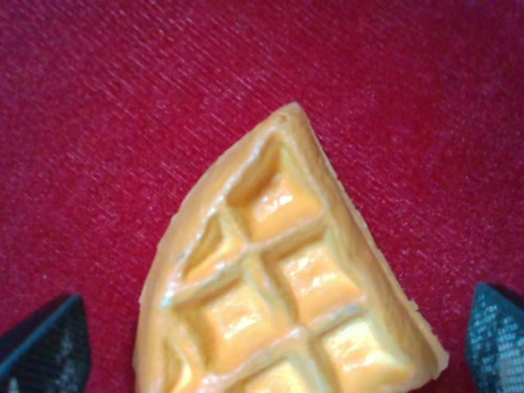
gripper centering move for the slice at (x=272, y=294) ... 2 mm to the left, 8 mm up.
